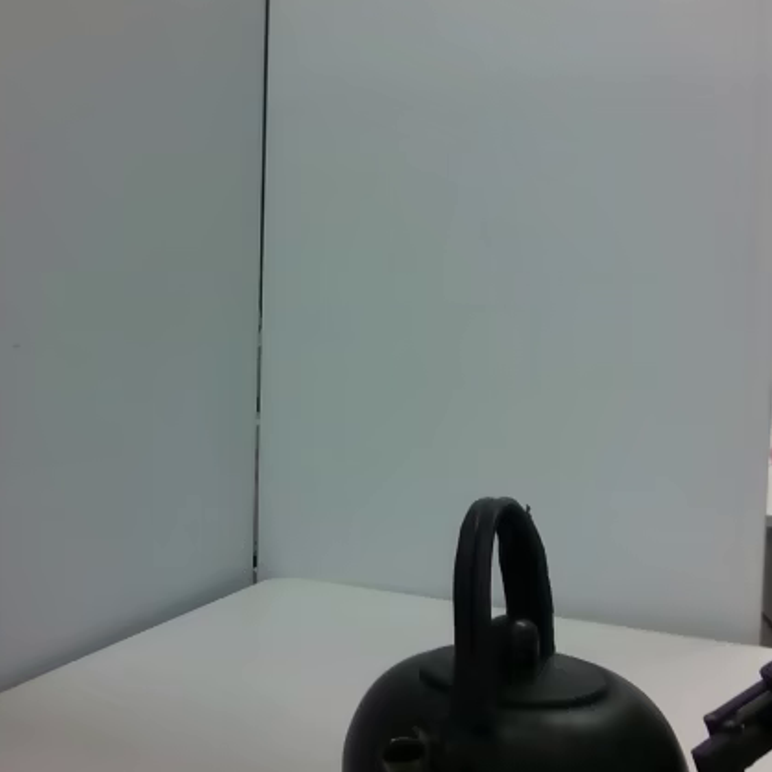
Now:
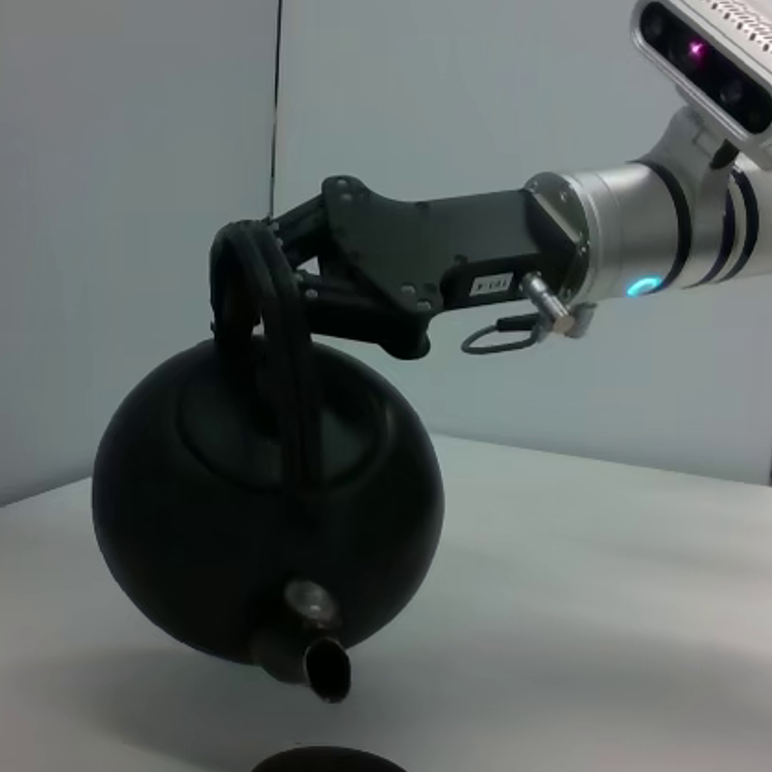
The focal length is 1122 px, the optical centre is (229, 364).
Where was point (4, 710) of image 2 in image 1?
out of view
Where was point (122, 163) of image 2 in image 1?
[118, 341]
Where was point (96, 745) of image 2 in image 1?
out of view
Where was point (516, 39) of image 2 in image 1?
[489, 215]
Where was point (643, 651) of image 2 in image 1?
out of view
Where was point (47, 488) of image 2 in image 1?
[45, 669]
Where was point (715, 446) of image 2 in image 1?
[708, 606]
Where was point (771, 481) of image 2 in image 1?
[765, 640]
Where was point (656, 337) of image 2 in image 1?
[642, 497]
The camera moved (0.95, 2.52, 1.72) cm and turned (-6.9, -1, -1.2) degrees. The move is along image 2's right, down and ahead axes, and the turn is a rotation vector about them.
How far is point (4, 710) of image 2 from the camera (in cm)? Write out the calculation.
Match in image 1: out of view, so can't triangulate
Estimated depth ~ 42.8 cm
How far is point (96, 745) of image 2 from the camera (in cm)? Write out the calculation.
Match in image 1: out of view, so can't triangulate
Estimated depth ~ 40.2 cm
